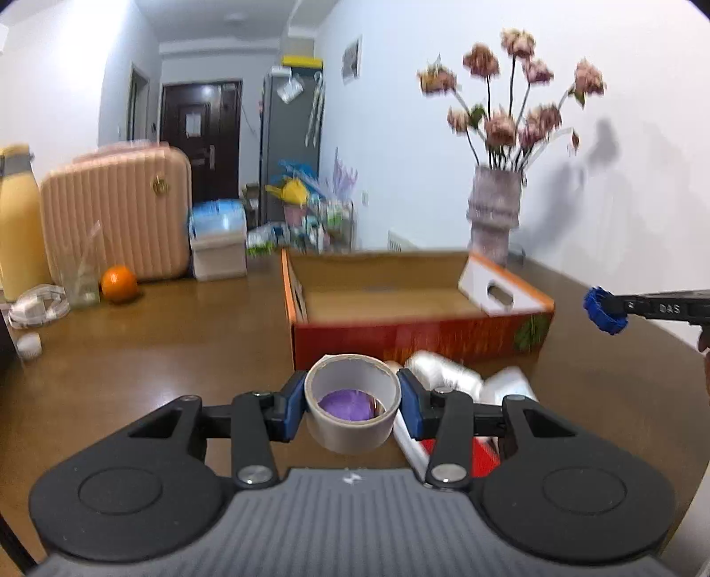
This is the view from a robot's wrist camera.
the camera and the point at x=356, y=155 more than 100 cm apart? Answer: Yes.
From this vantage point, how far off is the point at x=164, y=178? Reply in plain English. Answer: From the viewpoint of this photo, the point at x=164, y=178 is 46.3 cm away.
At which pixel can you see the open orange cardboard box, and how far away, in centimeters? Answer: x=417, y=342, 33.3 cm
